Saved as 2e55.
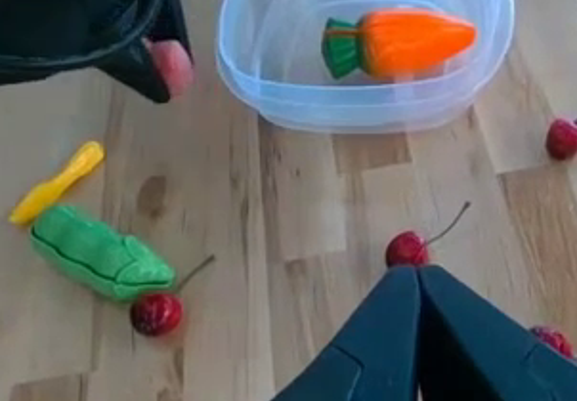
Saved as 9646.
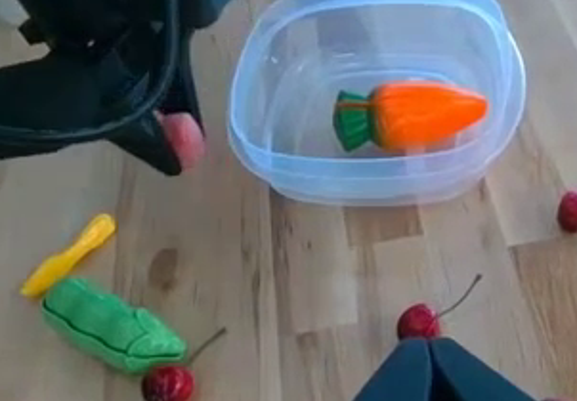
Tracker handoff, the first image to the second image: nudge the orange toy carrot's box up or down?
down
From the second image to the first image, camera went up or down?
down
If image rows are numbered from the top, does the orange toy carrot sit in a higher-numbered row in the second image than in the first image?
yes
